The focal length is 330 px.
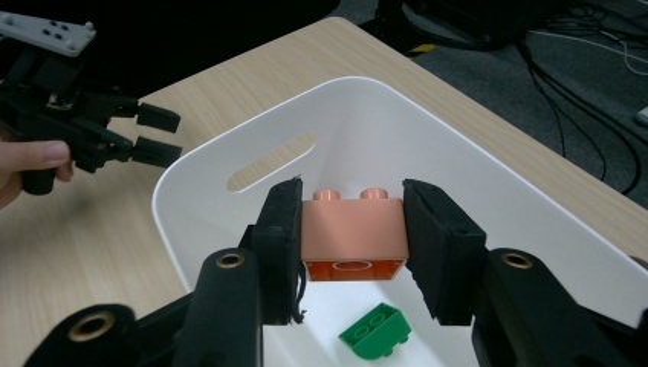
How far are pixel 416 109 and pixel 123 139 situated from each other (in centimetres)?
24.6

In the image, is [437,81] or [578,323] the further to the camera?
[437,81]

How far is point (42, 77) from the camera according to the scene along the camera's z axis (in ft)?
0.827

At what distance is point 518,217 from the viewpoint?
0.678 feet

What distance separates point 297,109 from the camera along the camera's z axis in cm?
24.4

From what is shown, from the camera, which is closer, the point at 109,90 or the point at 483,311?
the point at 483,311

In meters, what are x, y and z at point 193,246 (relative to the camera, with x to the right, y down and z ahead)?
(-0.086, 0.042, 0.219)

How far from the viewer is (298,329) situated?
11.09 inches

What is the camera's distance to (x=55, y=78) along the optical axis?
257 millimetres

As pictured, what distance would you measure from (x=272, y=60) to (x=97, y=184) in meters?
0.296

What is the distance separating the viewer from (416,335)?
27.8 cm

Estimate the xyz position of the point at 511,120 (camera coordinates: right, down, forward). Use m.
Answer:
(0.754, -0.253, 1.325)

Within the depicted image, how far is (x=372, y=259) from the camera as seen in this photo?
0.313ft

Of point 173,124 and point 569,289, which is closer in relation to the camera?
point 569,289

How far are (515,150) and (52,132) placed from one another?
467mm

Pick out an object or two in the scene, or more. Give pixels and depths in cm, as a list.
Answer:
- white bin (176, 222): 20.8 cm
- green brick (376, 329): 25.4 cm
- orange two-stud brick (350, 237): 9.8 cm

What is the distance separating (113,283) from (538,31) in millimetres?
2070

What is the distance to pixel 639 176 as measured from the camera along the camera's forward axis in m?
1.151
